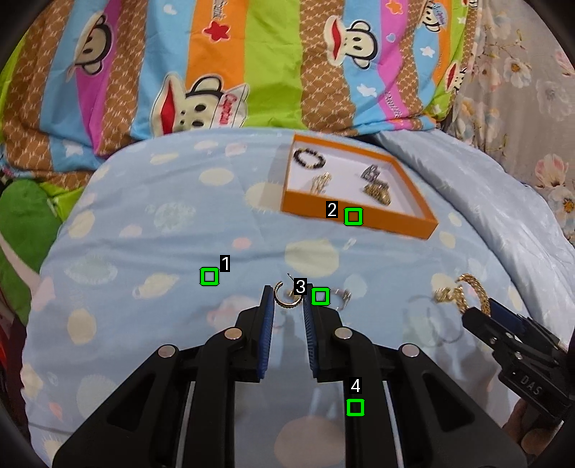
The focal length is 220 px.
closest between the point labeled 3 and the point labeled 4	The point labeled 4.
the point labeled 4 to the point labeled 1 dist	163 mm.
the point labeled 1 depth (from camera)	180 mm.
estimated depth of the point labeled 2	248 mm.
